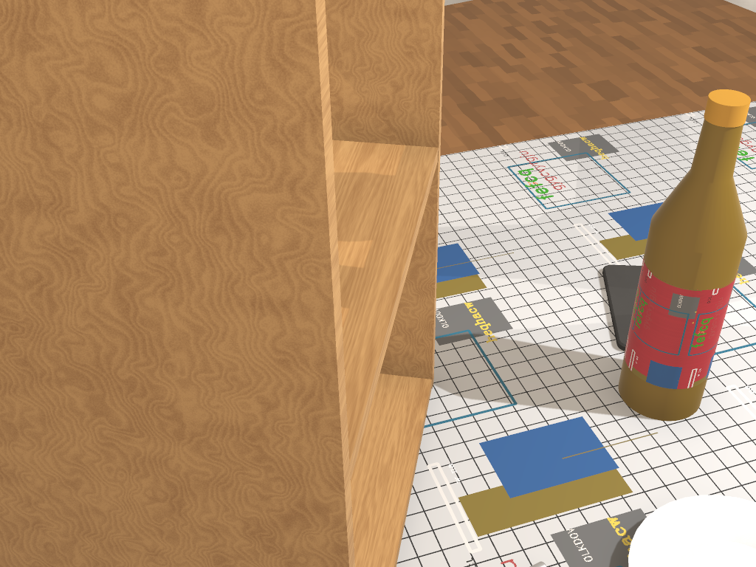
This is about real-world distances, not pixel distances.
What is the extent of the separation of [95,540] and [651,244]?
0.485 meters

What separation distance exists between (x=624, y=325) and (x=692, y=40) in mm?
3307

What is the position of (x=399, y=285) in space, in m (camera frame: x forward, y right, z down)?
(0.543, 0.014, 0.001)

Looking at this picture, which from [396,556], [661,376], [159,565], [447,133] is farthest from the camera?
[447,133]

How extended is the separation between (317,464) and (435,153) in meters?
0.336

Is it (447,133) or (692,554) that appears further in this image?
(447,133)

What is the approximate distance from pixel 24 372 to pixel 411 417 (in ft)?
1.440

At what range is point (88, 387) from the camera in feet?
1.335

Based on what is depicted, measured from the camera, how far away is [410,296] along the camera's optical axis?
0.780 meters

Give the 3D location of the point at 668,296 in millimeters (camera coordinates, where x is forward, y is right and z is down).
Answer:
(726, 241, 11)

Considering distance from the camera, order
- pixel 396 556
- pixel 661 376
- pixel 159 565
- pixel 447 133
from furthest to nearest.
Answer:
pixel 447 133
pixel 661 376
pixel 396 556
pixel 159 565

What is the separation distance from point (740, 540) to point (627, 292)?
1.050 feet

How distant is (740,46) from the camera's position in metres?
3.748

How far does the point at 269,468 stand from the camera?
0.417m

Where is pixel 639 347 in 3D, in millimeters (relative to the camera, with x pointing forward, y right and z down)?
(776, 232, 57)

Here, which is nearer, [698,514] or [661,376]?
[698,514]

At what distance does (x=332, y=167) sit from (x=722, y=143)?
1.440 feet

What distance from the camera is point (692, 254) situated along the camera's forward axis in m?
0.695

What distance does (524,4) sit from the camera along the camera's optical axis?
4218 millimetres

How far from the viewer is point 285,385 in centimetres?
38.2

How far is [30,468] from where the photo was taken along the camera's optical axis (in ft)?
1.485

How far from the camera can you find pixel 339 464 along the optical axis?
40.6cm
